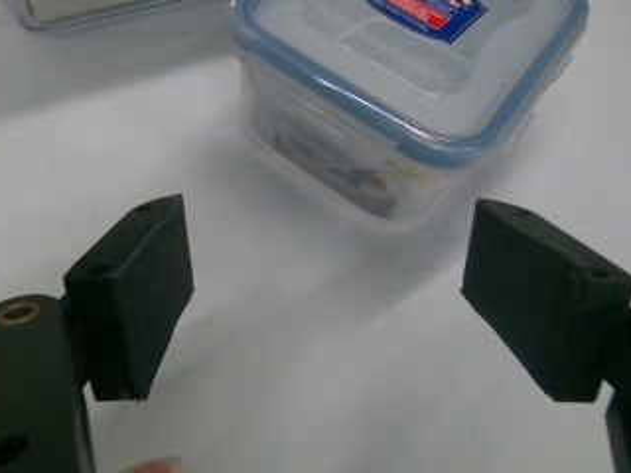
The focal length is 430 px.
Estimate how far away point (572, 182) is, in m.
0.182
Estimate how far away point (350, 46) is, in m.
0.128
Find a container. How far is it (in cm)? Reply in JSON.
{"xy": [393, 85], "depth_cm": 12.2}
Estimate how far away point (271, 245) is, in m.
0.146
